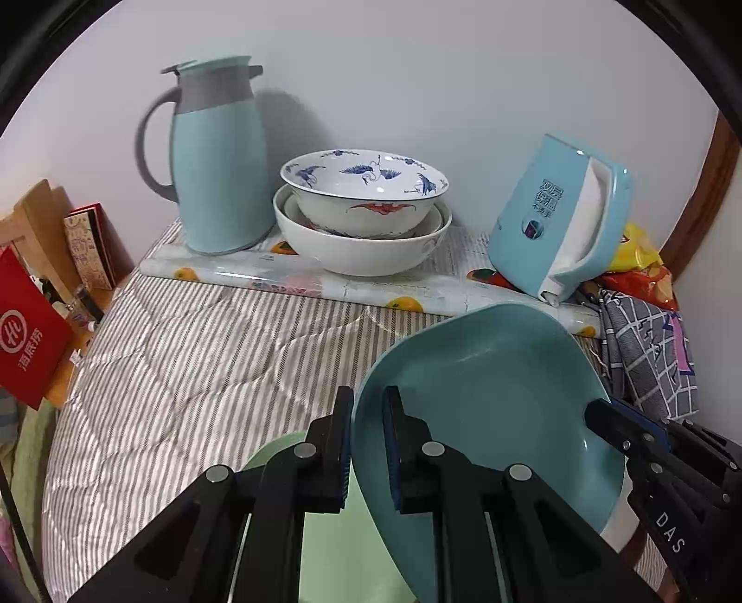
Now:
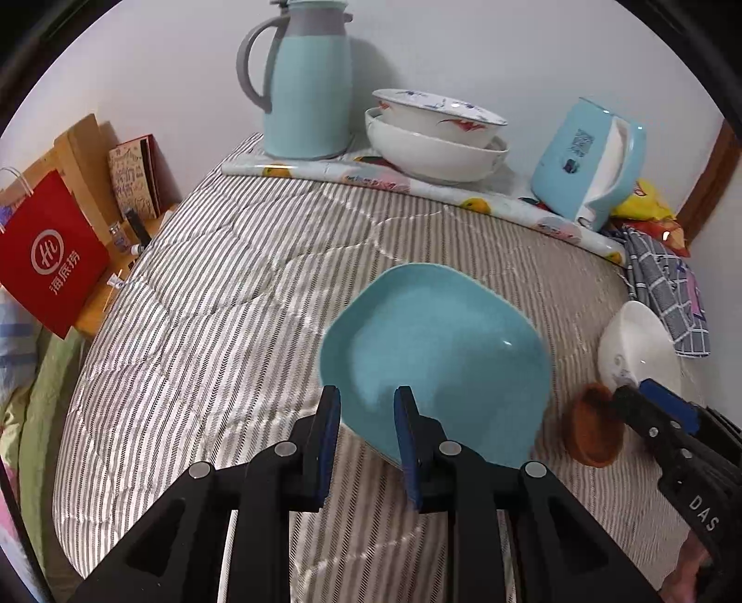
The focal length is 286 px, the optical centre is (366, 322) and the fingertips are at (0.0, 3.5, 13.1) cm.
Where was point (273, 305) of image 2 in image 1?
[177, 452]
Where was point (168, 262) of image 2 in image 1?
[95, 387]
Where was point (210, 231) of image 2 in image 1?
[127, 353]
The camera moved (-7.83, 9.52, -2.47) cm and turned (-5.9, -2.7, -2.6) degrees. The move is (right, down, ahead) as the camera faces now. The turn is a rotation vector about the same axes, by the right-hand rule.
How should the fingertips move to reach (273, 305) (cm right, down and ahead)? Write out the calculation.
Same point in image 1: (177, 452)
Lens distortion: too large to triangulate
Estimated depth ≈ 22.2 cm
Right of the camera ≈ -7.5 cm
Down from the camera ≈ -1.4 cm
Offset = (right, down, depth) - fingertips = (-7.5, -1.4, 22.2) - (0.0, 3.5, 13.1) = (-7.5, -4.9, 9.1) cm
Between the fingers? no
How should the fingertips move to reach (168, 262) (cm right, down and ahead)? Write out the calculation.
Same point in image 1: (95, 387)
Lens distortion: too large to triangulate
Estimated depth ≈ 23.6 cm
Right of the camera ≈ -20.2 cm
Down from the camera ≈ -6.1 cm
Offset = (right, down, depth) - fingertips = (-20.2, -6.1, 23.6) - (0.0, 3.5, 13.1) = (-20.2, -9.6, 10.5) cm
Between the fingers? no
